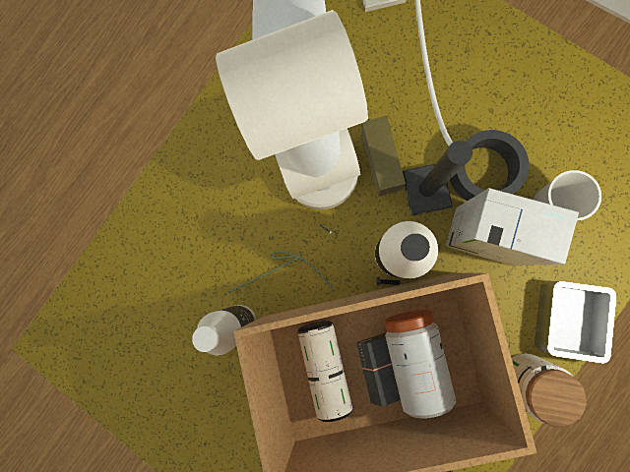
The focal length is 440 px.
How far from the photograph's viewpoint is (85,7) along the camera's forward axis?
1484 millimetres

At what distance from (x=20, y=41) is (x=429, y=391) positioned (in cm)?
170.9

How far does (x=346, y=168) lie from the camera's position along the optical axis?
1.833ft

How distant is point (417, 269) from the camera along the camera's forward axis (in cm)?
51.8

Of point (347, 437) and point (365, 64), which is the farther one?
point (365, 64)

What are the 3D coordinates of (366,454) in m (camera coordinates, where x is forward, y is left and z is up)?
(0.557, -0.065, -0.277)

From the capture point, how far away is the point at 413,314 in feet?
1.946

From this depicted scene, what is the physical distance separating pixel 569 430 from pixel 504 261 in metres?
0.921

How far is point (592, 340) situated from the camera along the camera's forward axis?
633 millimetres

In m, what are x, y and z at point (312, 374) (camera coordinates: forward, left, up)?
(0.623, 0.003, -0.195)

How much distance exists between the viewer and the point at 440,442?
21.43 inches

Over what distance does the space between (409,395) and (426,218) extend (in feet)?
0.858

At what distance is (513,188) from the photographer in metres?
0.622

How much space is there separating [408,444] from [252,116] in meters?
0.454

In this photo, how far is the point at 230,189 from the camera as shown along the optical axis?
707mm

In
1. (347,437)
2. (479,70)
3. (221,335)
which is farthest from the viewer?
(479,70)

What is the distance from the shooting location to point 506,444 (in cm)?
49.7

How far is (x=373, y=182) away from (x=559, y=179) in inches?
10.18

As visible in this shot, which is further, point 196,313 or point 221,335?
point 196,313

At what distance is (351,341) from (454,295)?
0.553ft

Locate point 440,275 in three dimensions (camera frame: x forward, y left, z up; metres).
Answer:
(0.665, -0.189, -0.060)

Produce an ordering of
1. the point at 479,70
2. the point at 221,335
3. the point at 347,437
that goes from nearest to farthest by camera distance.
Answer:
the point at 221,335, the point at 347,437, the point at 479,70

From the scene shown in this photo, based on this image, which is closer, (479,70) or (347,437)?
(347,437)
